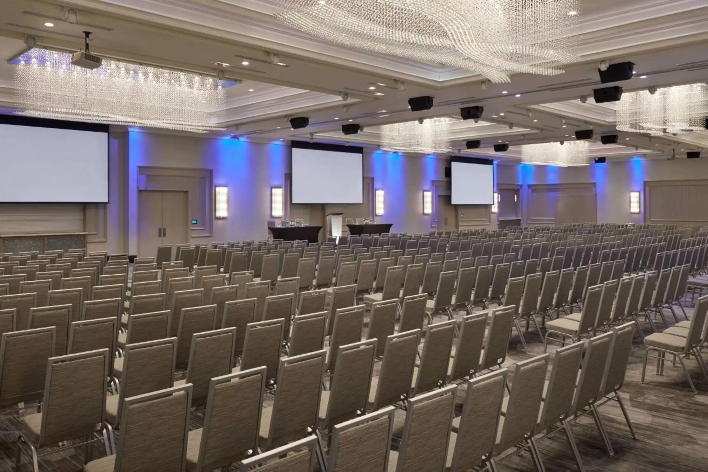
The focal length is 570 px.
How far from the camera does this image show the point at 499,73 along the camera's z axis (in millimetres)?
7200

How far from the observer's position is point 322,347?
4486 millimetres

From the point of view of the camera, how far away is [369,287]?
8.51 metres

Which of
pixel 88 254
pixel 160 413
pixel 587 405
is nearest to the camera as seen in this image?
pixel 160 413

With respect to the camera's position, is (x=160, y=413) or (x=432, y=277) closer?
(x=160, y=413)

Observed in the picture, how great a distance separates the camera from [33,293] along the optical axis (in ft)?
17.5

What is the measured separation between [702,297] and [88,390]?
5.03 metres

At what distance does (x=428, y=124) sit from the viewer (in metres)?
13.9

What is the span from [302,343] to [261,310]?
4.95 feet

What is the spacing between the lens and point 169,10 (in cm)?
668

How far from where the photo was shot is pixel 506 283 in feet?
24.8

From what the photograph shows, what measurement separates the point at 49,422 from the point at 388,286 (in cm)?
489

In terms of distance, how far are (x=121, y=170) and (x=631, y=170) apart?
23669 millimetres

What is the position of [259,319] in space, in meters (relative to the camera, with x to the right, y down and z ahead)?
(-0.93, 0.82, 5.53)

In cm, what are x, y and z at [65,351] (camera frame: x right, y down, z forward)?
(-222, 89, 433)

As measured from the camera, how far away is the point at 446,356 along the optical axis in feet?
13.5

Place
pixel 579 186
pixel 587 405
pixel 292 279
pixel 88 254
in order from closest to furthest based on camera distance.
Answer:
pixel 587 405
pixel 292 279
pixel 88 254
pixel 579 186

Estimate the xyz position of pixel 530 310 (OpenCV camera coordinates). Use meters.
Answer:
(2.06, 0.86, 6.65)

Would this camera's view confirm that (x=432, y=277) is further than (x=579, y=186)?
No

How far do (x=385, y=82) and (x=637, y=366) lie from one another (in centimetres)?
622

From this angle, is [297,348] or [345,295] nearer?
[297,348]

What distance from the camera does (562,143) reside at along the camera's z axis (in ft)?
63.0

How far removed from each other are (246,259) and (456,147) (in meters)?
14.6
